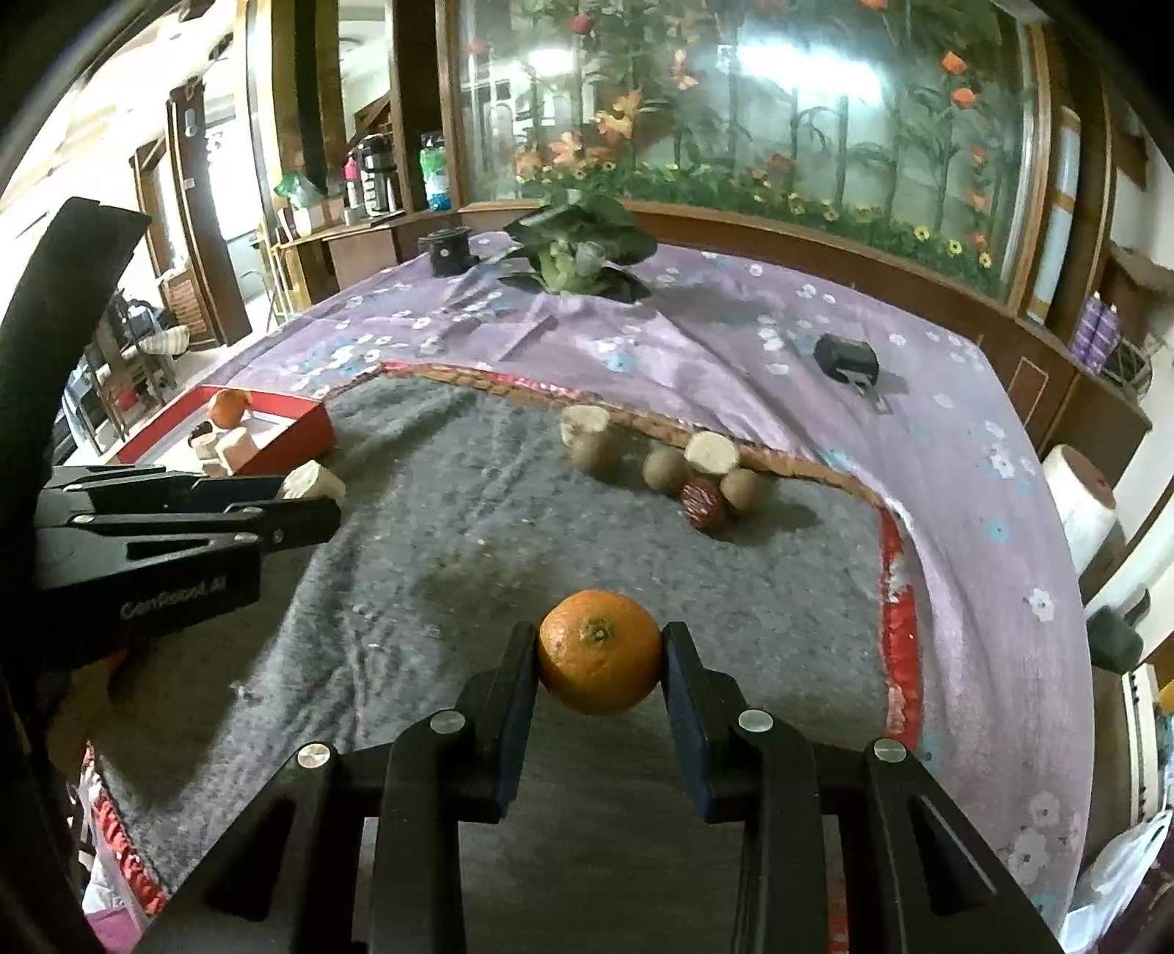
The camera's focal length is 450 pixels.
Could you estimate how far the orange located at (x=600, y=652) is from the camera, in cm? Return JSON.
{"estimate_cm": 10.4}
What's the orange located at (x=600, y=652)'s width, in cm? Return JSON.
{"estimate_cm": 3.1}
